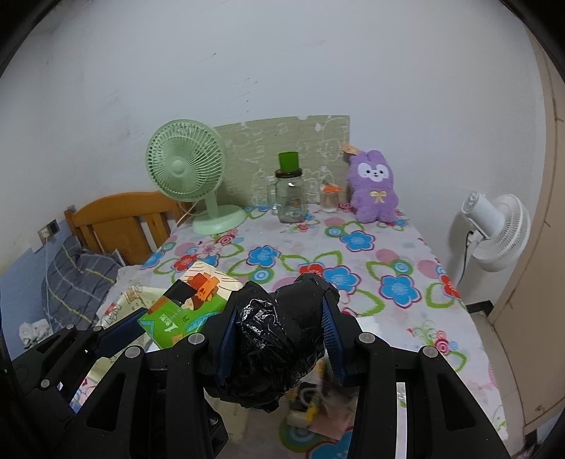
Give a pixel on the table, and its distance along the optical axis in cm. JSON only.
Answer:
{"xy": [371, 254], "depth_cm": 43.7}

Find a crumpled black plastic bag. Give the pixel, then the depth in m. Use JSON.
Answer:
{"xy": [275, 339], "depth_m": 0.091}

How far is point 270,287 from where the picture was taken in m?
0.390

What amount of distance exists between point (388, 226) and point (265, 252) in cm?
32.9

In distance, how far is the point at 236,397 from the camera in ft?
0.281

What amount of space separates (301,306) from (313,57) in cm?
67.6

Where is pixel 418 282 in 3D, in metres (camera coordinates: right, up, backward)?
(0.260, -0.076, -0.346)

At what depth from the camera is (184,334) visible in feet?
0.390

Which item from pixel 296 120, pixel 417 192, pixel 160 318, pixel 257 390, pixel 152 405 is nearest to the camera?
pixel 152 405

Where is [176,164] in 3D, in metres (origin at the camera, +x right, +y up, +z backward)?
(-0.242, 0.180, -0.441)

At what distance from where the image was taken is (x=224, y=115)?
23.06 inches

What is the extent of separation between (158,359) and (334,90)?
0.693m

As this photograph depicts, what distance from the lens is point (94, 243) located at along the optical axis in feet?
3.006

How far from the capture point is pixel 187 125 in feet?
1.343

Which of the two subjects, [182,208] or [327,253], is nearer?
[327,253]

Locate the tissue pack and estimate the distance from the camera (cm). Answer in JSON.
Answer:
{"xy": [187, 307], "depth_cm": 13.3}

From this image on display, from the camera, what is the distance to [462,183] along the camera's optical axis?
0.574 metres

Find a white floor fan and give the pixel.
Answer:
(494, 226)

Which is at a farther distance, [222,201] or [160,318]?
[222,201]

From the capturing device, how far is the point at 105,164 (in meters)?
0.690

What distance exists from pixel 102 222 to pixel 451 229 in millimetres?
1590
